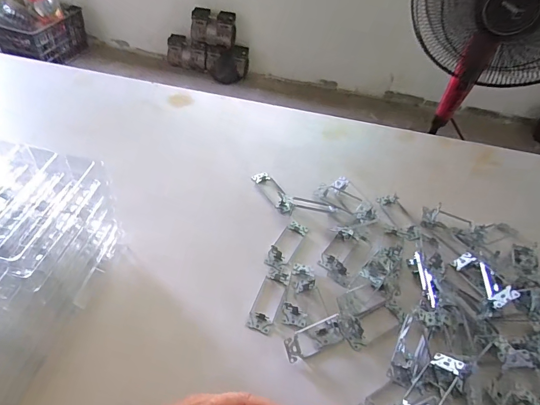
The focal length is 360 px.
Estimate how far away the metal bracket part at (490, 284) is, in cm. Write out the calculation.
Edge pixels: (456, 258), (509, 302)
Real size ≈ 10.7 cm
Size in the image = sqrt((509 - 456)^2 + (302 - 258)^2) = 69 px
Distance from the camera = focal length * real size / size in the image = 360 * 10.7 / 69 = 55.8 cm
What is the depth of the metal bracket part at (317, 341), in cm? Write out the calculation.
Edge pixels: (285, 351), (339, 327)
Real size ≈ 8.0 cm
Size in the image = sqrt((339 - 285)^2 + (351 - 327)^2) = 59 px
Distance from the camera = focal length * real size / size in the image = 360 * 8.0 / 59 = 48.8 cm
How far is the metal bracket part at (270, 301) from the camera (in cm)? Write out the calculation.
Edge pixels: (281, 271), (256, 330)
Real size ≈ 9.6 cm
Size in the image = sqrt((281 - 256)^2 + (330 - 271)^2) = 64 px
Distance from the camera = focal length * real size / size in the image = 360 * 9.6 / 64 = 54.0 cm
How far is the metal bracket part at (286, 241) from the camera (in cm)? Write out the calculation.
Edge pixels: (299, 223), (271, 267)
Real size ≈ 8.6 cm
Size in the image = sqrt((299 - 271)^2 + (267 - 223)^2) = 52 px
Distance from the camera = focal length * real size / size in the image = 360 * 8.6 / 52 = 59.5 cm
